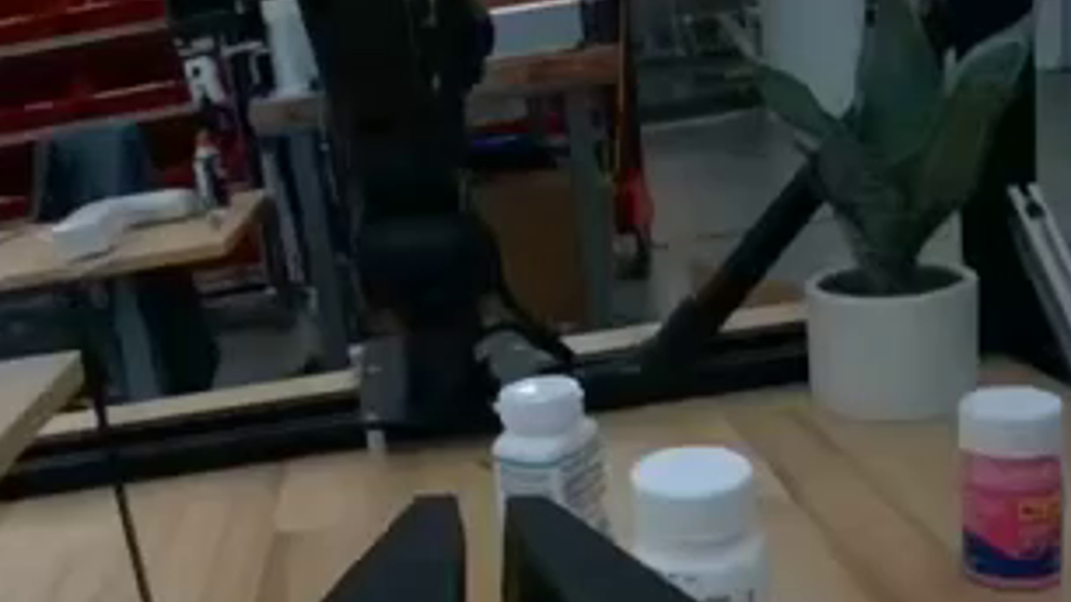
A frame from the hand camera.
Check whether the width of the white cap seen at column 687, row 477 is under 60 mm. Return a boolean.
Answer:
True
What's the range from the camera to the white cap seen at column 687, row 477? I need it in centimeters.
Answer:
39.7
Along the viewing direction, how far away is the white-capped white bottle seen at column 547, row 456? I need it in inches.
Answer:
21.1
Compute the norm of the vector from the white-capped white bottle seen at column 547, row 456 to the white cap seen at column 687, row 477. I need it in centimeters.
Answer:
14.2
